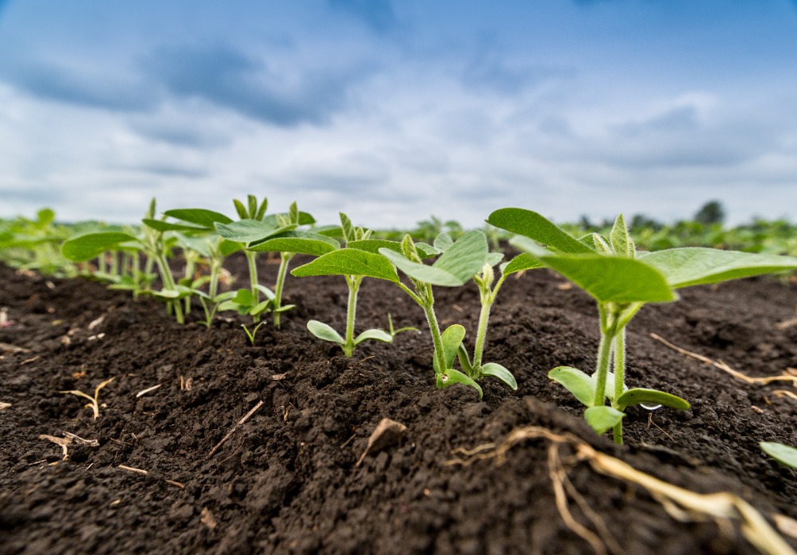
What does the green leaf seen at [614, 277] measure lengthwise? approximately 5.2 centimetres
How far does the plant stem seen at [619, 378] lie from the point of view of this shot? approximately 25.3 centimetres
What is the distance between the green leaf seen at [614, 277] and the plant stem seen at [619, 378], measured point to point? approximately 7.8 centimetres
